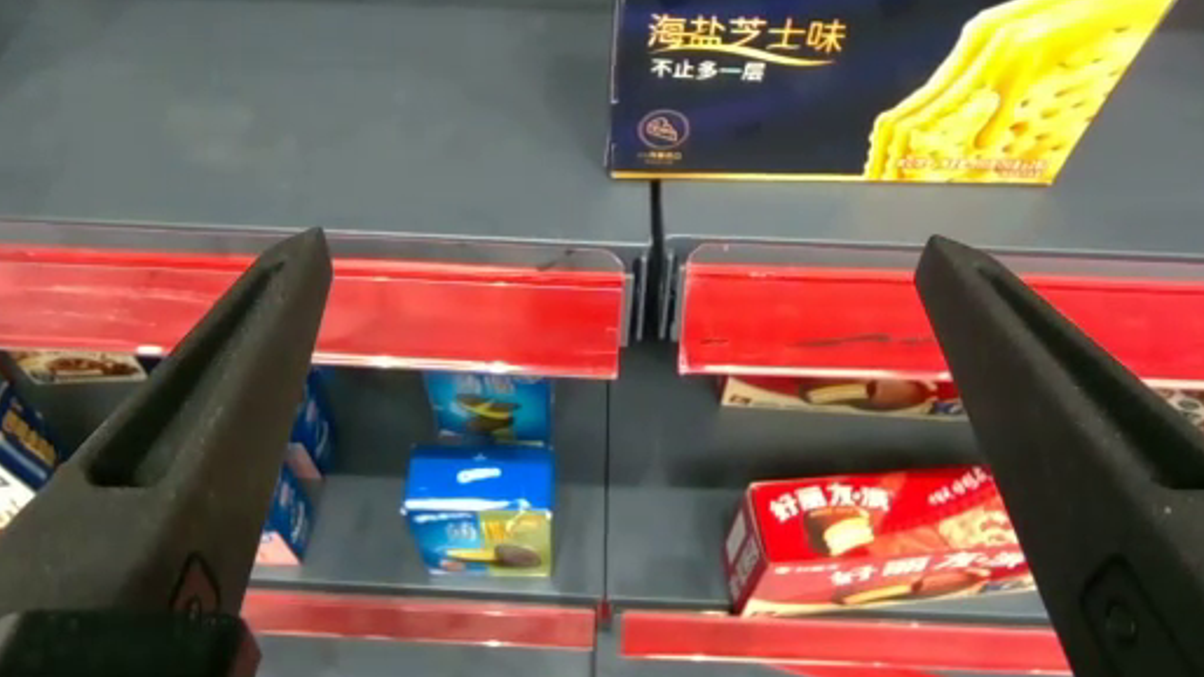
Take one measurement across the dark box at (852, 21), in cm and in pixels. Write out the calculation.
True size ≈ 15.4 cm
Edge pixels: (619, 21), (1160, 21)
Size in the image = 1160 - 619 = 541 px
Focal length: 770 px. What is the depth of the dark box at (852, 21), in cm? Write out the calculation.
Distance = focal length * true size / size in the image = 770 * 15.4 / 541 = 21.9 cm
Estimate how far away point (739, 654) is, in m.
0.578
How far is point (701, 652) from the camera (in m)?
0.580
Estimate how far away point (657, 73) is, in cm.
23.7
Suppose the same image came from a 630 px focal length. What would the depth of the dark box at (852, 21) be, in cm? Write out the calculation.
Distance = focal length * true size / size in the image = 630 * 15.4 / 541 = 17.9 cm
